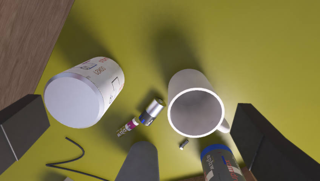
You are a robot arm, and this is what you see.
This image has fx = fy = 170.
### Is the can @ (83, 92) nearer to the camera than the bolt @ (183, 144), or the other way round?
The can.

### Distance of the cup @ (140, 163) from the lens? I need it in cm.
28.6cm.

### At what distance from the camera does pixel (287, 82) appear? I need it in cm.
29.5cm.

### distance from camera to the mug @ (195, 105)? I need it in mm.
313mm.

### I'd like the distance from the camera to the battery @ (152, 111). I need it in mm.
299mm.

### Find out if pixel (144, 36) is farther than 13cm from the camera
Yep.

